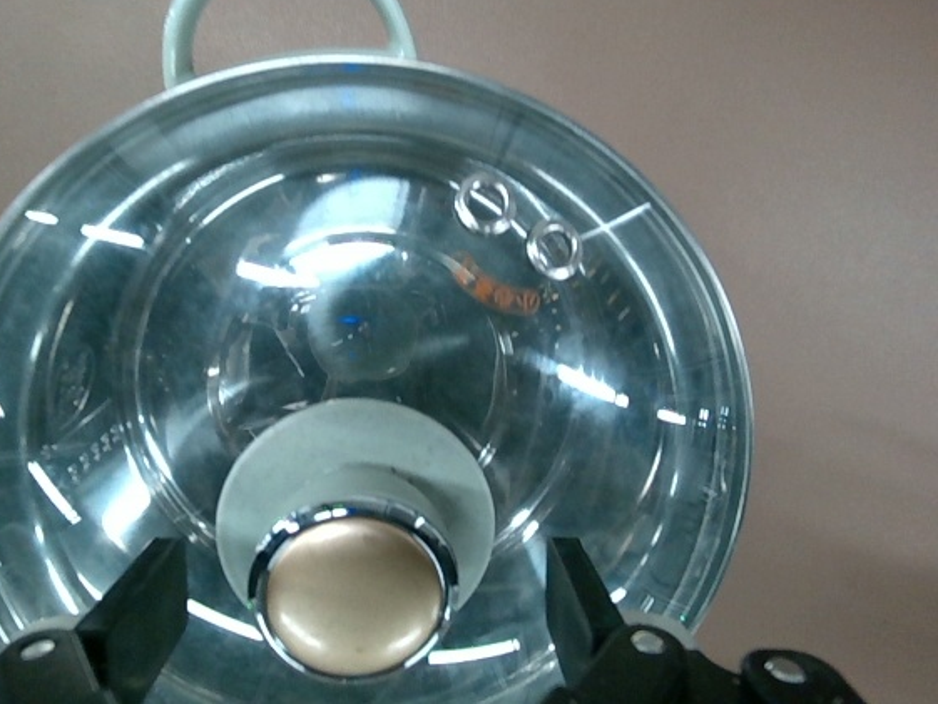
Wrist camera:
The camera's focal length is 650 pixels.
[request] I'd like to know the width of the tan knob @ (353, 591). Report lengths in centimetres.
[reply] Looks like 3.7 cm.
